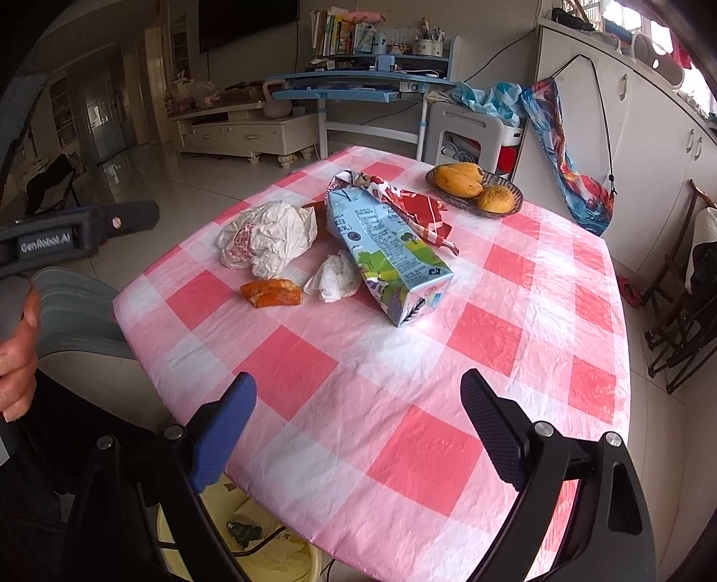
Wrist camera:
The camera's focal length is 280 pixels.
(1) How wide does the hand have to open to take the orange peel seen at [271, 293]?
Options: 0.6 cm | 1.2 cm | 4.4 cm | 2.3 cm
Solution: 2.3 cm
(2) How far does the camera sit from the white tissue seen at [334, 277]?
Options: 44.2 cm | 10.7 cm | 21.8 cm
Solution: 21.8 cm
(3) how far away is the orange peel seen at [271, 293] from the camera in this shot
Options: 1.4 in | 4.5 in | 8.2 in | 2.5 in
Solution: 8.2 in
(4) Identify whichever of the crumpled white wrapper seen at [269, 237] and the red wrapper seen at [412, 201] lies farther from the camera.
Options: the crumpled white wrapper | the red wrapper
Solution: the red wrapper
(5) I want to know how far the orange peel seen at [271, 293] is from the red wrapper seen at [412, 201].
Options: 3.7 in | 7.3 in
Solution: 7.3 in
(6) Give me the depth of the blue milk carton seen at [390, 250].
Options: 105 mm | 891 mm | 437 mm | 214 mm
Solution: 214 mm
